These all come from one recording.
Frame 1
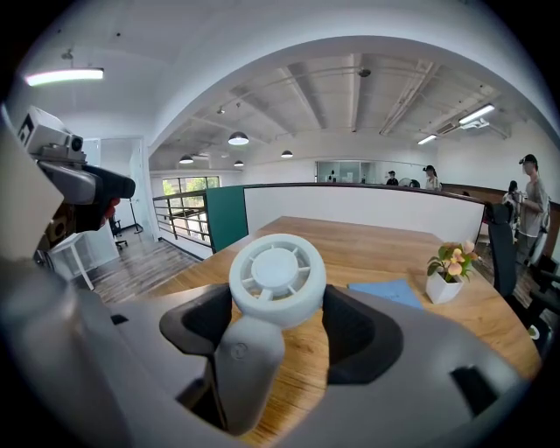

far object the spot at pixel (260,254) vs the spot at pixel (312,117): The spot at pixel (312,117)
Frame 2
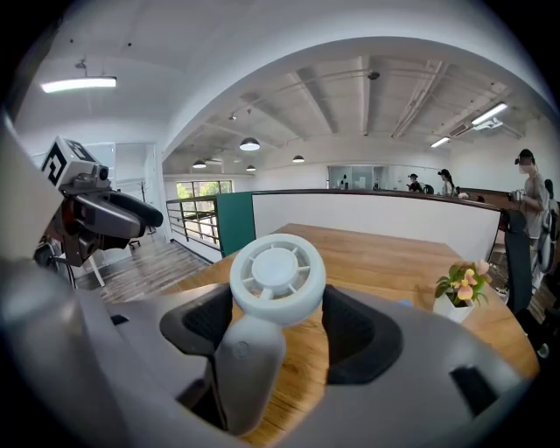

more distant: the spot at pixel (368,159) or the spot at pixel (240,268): The spot at pixel (368,159)
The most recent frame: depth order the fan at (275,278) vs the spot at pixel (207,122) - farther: The spot at pixel (207,122)
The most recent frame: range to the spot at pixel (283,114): 3.97 metres
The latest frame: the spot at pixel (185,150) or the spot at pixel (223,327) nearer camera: The spot at pixel (223,327)
